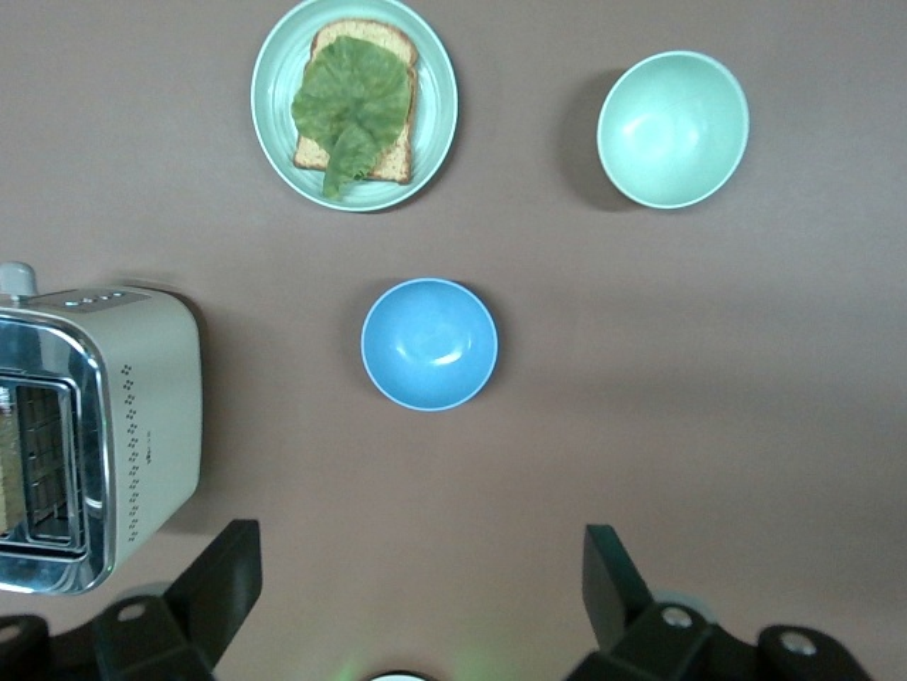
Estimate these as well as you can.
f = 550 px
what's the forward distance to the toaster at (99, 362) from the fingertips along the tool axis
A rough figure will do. 11 inches
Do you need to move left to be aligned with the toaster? yes
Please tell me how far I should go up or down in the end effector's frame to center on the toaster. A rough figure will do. 1 inch up
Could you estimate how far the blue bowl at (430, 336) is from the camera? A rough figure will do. 23 inches
